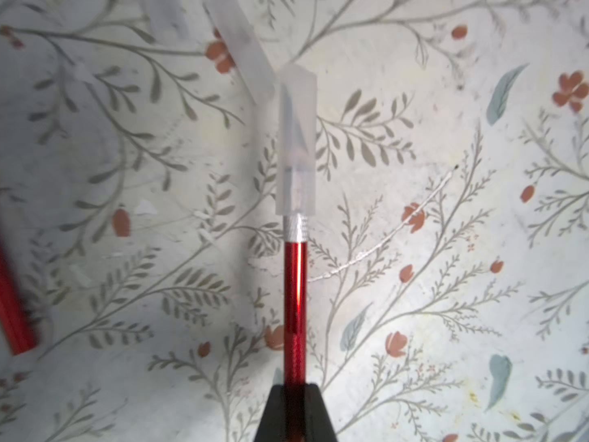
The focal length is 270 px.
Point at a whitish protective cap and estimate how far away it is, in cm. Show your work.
Location: (240, 34)
Edges: (230, 53), (256, 39)
Size in the image = √((256 - 230)² + (53 - 39)²) = 30 px
Real size ≈ 1.2 cm
Depth = focal length × real size / size in the image = 270 × 1.2 / 30 = 10.8 cm
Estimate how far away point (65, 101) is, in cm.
10.6
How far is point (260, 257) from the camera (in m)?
0.120
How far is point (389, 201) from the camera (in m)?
0.125
